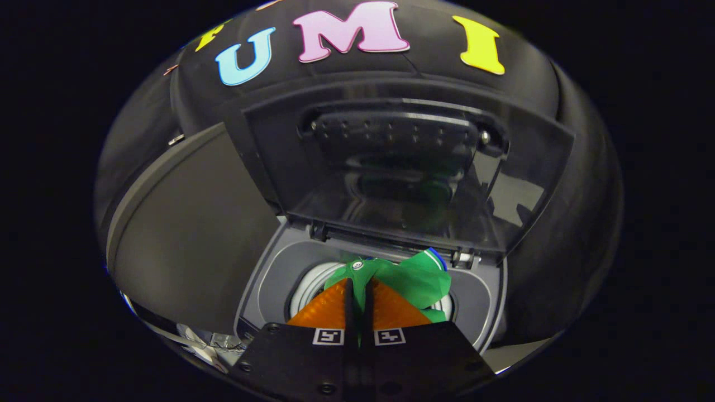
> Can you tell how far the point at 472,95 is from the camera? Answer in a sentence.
The range from the camera to the point at 472,95 is 3.6 inches.
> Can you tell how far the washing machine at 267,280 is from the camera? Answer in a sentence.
The range from the camera to the washing machine at 267,280 is 10.1 inches.
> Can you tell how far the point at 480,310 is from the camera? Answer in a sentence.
The range from the camera to the point at 480,310 is 7.0 inches.
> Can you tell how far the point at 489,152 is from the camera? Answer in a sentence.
The range from the camera to the point at 489,152 is 4.8 inches.
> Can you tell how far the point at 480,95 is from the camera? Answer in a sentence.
The range from the camera to the point at 480,95 is 3.5 inches.
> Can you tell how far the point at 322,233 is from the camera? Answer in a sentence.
The range from the camera to the point at 322,233 is 11.8 inches.
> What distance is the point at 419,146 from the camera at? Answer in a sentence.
Judging by eye, the point at 419,146 is 5.6 inches from the camera.
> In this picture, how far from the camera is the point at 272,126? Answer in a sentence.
From the viewpoint of this photo, the point at 272,126 is 6.9 inches away.
